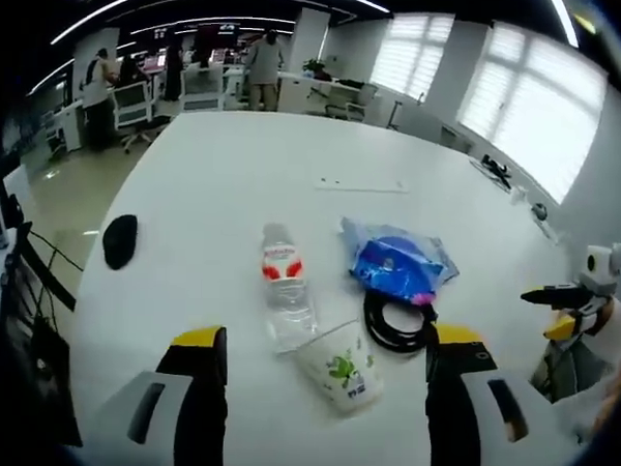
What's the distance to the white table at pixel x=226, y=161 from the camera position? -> Around 48.5cm.
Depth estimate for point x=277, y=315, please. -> Around 25.3cm.
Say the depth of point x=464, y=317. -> Around 28.6cm.
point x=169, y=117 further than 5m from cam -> No.
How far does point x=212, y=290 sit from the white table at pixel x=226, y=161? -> Around 34.6cm.
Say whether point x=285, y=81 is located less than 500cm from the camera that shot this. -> Yes.
